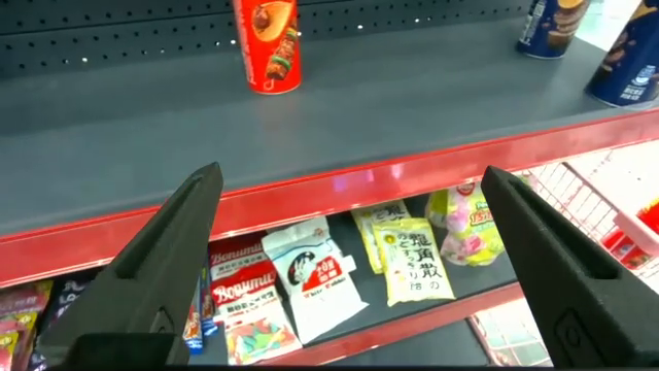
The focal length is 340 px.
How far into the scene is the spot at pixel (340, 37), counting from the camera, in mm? Depth: 543 millimeters.
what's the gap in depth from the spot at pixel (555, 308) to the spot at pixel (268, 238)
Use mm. That's about 589 millimeters.
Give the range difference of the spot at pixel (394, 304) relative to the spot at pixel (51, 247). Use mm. The spot at pixel (394, 304) sits 389 millimeters further back.
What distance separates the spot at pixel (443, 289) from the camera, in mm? It's roughly 668 millimeters from the lens.
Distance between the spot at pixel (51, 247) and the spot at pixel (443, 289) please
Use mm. Straight line: 616 millimeters.
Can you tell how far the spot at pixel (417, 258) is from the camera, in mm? Approximately 702 millimeters.
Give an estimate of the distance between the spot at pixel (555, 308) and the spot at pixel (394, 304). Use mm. About 600 millimeters apart.
